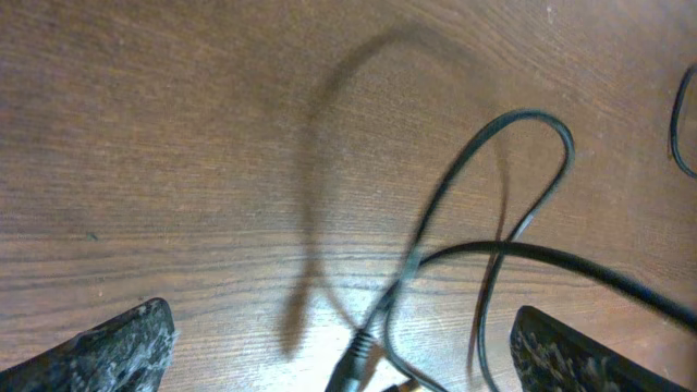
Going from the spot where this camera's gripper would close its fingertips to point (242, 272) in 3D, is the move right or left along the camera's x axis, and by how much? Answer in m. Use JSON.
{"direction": "left", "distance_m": 0.049}

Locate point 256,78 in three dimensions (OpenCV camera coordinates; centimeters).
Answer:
(-4.2, -5.3, 16.0)

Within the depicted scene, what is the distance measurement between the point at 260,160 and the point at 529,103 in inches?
8.65

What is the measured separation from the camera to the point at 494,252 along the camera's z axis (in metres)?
0.270

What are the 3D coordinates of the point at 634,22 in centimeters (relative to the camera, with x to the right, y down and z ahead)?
(29.1, -17.8, 35.8)

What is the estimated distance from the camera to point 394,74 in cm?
20.1

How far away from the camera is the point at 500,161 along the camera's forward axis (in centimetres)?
26.2

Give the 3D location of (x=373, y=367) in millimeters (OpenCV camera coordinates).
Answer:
(14, 105, 216)

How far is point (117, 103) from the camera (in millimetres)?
133

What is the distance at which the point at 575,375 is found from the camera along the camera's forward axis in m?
0.071

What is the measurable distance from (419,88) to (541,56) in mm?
135

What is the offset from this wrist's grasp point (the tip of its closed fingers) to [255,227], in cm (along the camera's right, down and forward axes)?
(-4.3, -1.9, 7.2)

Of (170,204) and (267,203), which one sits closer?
(170,204)

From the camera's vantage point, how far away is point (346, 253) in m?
0.197

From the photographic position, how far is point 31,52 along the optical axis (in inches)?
4.67

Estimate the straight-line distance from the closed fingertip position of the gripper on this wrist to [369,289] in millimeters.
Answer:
115

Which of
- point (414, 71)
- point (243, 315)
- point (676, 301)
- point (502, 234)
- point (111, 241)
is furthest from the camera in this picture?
point (676, 301)

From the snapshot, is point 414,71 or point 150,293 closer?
point 150,293

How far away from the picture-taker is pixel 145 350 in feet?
0.265

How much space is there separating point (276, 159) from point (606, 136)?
34.7cm

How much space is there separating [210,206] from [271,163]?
1.33 inches

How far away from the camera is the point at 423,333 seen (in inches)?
9.34

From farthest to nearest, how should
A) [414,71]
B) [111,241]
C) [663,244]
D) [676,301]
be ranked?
[676,301], [663,244], [414,71], [111,241]

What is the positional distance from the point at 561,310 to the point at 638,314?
20.7 centimetres

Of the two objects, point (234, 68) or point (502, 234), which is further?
point (502, 234)

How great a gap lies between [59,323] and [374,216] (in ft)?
0.484

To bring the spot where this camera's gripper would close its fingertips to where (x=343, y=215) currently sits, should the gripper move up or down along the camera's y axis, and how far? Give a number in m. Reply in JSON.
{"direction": "up", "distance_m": 0.024}
